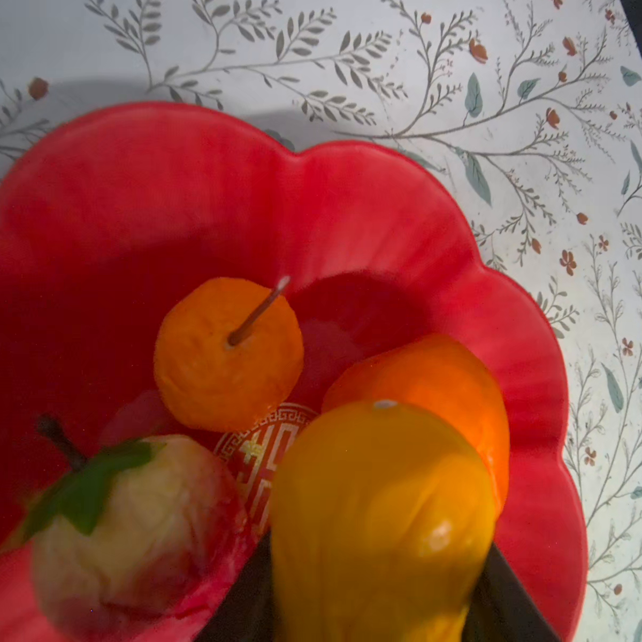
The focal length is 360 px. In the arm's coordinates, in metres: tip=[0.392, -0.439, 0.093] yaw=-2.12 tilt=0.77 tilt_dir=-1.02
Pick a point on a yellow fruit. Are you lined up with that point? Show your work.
Yellow fruit: at (380, 501)
Where the gripper would land if lowered straight down: (369, 529)
Error right in the image ≈ -0.013 m (measured in the arm's xy plane; from this camera angle, the point appears right of the landing spot)
Error up in the image ≈ 0.015 m
Image right, in the arm's axes = (cos(yaw), sin(yaw)) = (cos(-2.12), sin(-2.12)) = (-0.522, -0.853)
Image up, in the arm's axes = (-sin(yaw), cos(yaw)) = (0.853, -0.522)
Move = error right × image right + error up × image up = -0.013 × (-0.522, -0.853) + 0.015 × (0.853, -0.522) = (0.020, 0.003) m
Goal = tip + move = (0.392, -0.439) + (0.020, 0.003) = (0.412, -0.436) m
Length of the move = √(0.020² + 0.003²) = 0.02022 m
Lined up (within 0.02 m)? 0.02022 ≥ 0.02, so no
